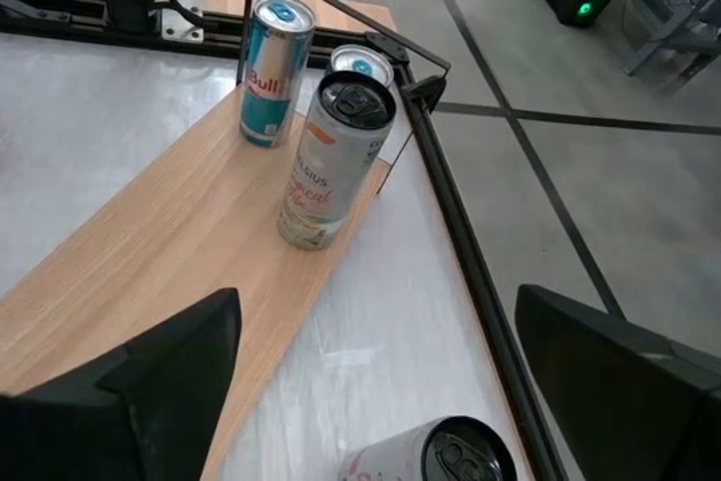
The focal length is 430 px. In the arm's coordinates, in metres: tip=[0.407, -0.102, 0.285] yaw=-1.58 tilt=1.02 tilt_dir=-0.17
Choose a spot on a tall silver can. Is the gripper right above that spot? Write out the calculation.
Tall silver can: pixel (351, 111)
Spot straight below the gripper: (249, 475)
Error right in the image ~ 0.021 m
Error up in the image ~ 0.185 m
Image right, in the arm's axes = (cos(yaw), sin(yaw)) = (cos(-1.58), sin(-1.58)) = (-0.009, -1.000)
Image up, in the arm's axes = (-sin(yaw), cos(yaw)) = (1.000, -0.009)
Move = error right * image right + error up * image up = 0.021 * (-0.009, -1.000) + 0.185 * (1.000, -0.009) = (0.185, -0.023) m
New position = tip + move = (0.407, -0.102) + (0.185, -0.023) = (0.592, -0.125) m
Length of the move = sqrt(0.185**2 + (-0.023)**2) = 0.186 m
Lined up (within 0.02 m)? 0.186 >= 0.02, so no
